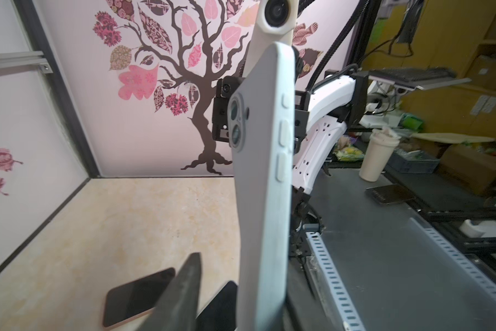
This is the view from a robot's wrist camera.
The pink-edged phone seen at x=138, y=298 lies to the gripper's left.
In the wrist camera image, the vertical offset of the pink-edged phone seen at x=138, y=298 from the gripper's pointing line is 13.8 inches down.
